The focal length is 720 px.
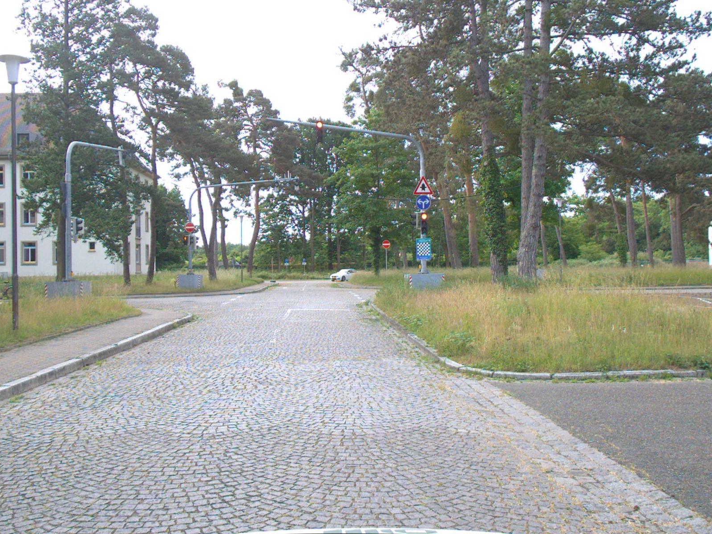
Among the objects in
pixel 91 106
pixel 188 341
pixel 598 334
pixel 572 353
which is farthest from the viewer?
pixel 91 106

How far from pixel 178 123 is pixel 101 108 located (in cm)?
662

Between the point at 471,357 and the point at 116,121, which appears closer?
the point at 471,357

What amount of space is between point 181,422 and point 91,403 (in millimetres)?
1922

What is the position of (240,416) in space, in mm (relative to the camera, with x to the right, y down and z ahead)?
(-1178, 1455, 7329)

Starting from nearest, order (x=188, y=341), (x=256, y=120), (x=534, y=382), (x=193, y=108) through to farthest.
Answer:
1. (x=534, y=382)
2. (x=188, y=341)
3. (x=193, y=108)
4. (x=256, y=120)

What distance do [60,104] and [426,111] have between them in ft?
75.2

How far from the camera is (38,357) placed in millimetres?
12178

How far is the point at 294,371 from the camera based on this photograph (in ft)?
34.0

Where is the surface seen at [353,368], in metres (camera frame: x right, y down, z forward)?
(-0.04, 1.44, 10.66)

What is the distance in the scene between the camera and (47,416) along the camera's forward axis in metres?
7.76

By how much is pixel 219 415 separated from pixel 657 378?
608 centimetres

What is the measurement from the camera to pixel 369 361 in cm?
1182

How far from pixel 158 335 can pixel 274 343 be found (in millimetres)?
4517

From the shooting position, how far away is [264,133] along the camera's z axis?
230ft

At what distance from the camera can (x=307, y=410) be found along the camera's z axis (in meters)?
7.56

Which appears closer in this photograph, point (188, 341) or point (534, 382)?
point (534, 382)

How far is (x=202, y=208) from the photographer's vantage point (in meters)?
53.1

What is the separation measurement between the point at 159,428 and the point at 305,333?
31.8 feet

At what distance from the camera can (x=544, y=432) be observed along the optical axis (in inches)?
274

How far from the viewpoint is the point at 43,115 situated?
40396 mm

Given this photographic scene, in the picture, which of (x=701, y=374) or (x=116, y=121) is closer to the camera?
(x=701, y=374)

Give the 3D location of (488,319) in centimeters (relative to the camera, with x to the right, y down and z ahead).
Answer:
(231, 88, 1259)
